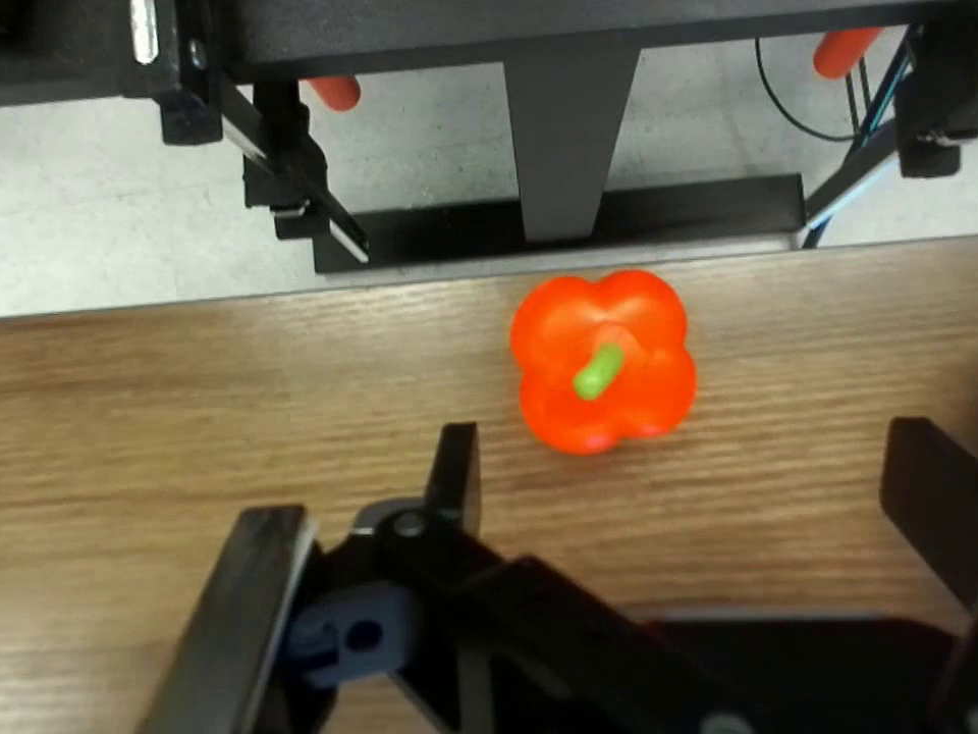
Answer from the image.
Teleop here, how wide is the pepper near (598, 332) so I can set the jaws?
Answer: 0.047 metres
